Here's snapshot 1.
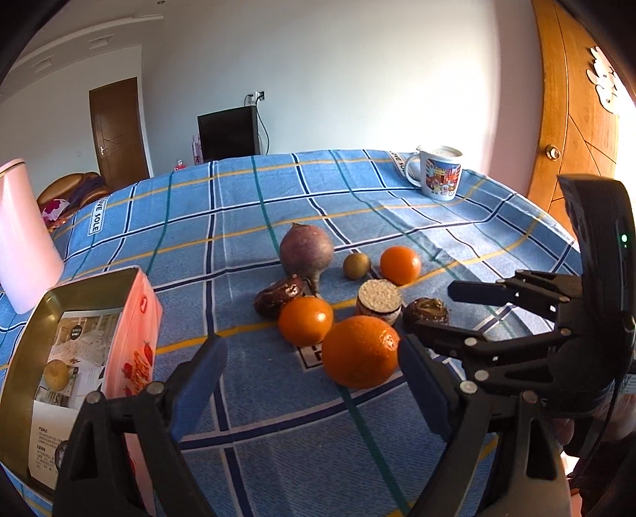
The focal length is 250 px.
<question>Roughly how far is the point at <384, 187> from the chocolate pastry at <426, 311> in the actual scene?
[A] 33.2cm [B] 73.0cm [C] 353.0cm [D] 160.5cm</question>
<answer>[A]</answer>
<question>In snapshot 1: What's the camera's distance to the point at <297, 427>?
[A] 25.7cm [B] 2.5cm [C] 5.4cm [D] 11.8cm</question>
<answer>[D]</answer>
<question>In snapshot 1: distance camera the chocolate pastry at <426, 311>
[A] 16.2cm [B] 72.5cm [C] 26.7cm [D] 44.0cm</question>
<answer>[A]</answer>
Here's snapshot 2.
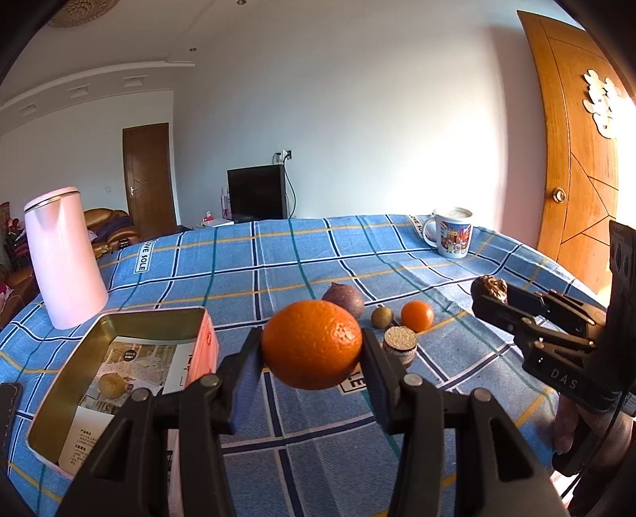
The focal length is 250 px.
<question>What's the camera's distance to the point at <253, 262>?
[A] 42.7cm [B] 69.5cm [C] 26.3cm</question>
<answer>[A]</answer>
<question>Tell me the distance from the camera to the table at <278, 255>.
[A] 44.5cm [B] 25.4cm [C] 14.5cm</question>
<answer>[A]</answer>
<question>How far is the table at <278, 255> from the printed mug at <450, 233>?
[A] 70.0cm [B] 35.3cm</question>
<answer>[B]</answer>
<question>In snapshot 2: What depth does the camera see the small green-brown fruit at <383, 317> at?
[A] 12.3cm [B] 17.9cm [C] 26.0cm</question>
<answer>[C]</answer>
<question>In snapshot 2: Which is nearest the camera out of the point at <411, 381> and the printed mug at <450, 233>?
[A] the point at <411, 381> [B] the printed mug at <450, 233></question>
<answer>[A]</answer>
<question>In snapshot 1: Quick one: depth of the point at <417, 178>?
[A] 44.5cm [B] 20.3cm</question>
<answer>[A]</answer>
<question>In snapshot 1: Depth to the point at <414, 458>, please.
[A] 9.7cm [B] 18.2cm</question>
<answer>[A]</answer>
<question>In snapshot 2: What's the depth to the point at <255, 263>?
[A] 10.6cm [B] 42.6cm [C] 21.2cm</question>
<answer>[B]</answer>
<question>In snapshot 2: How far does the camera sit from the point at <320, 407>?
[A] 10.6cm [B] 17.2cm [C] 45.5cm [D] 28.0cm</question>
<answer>[B]</answer>
